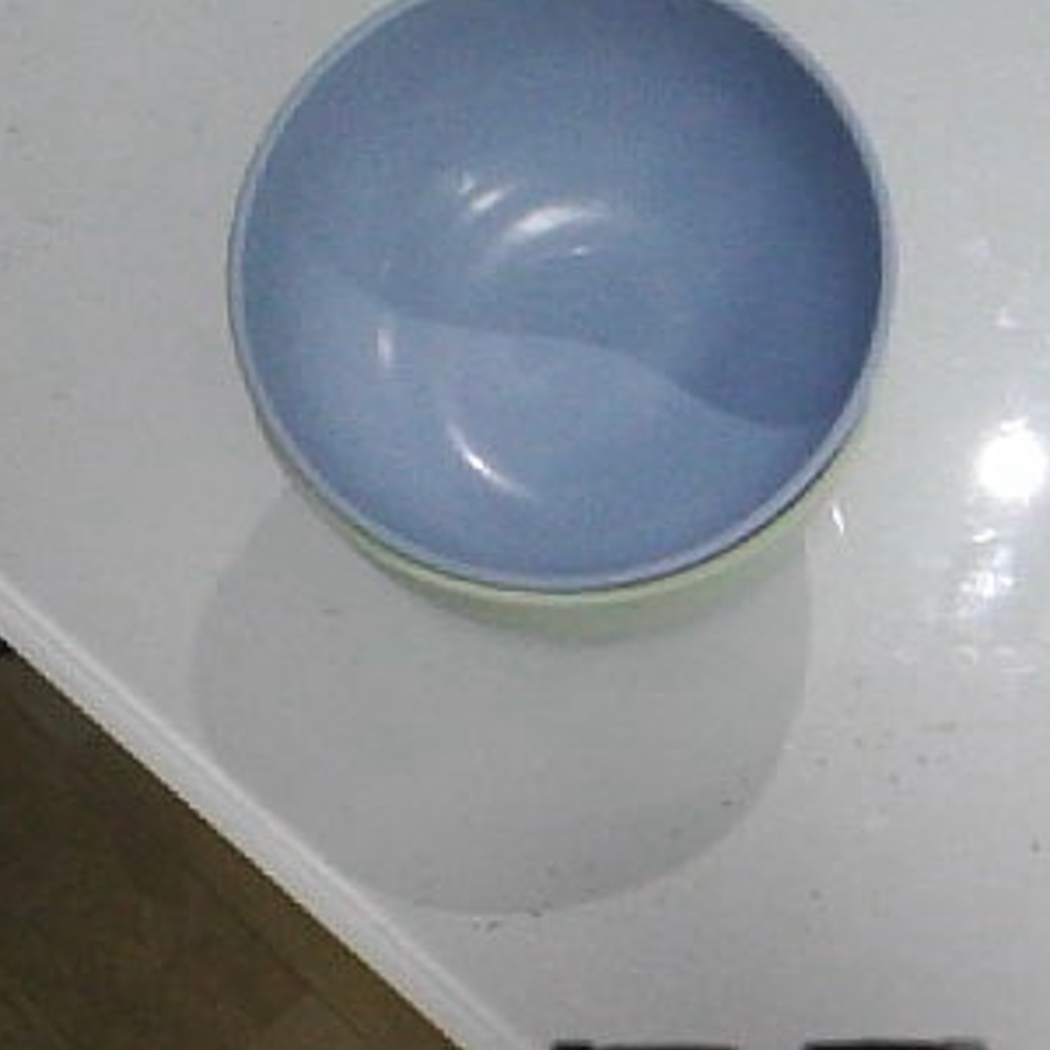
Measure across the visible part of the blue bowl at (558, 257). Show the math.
Physical span ≈ 13.4 cm
Edge pixels: (232, 276), (887, 276)
Span in the image = 887 − 232 = 655 px
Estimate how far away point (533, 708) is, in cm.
39.3
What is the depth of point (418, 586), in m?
0.349
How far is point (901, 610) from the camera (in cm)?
40.5
